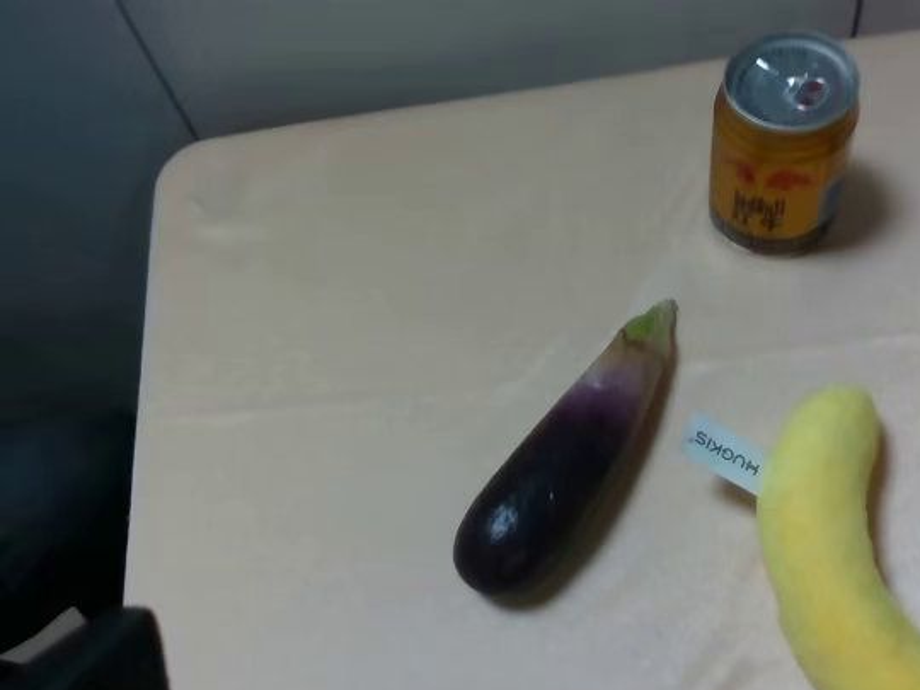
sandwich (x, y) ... Not in frame.
